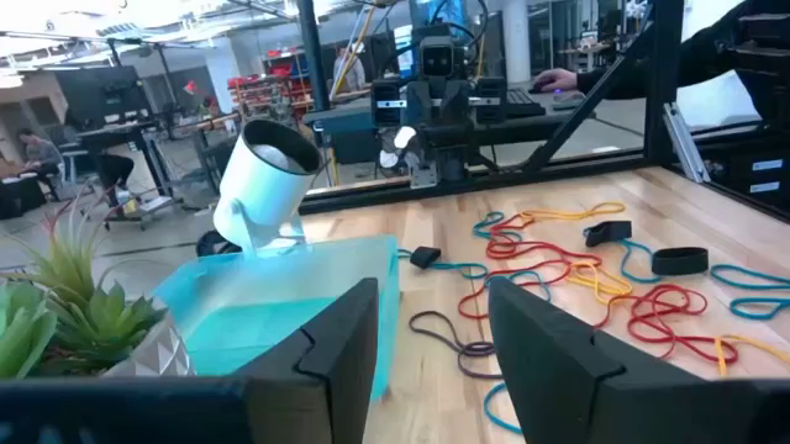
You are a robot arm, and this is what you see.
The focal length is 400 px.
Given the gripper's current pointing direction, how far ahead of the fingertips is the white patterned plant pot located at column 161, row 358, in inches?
~3.3 inches
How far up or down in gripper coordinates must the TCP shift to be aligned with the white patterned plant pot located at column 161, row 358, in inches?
down 3.5 inches
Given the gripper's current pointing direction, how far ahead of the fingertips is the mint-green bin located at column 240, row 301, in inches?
~9.9 inches
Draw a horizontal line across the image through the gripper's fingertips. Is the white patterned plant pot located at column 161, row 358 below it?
yes
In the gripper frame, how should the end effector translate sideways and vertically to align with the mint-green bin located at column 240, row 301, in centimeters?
left 16.9 centimeters, then down 15.1 centimeters
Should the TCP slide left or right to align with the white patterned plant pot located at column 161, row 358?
left
